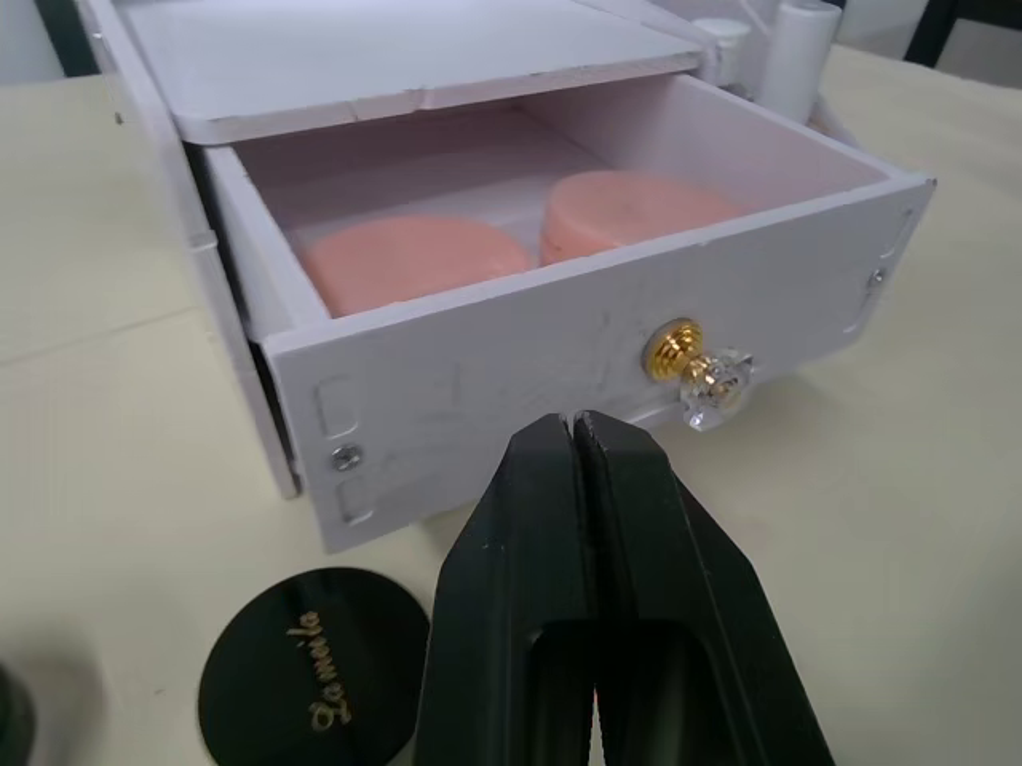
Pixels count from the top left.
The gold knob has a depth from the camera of thirteen centimetres.
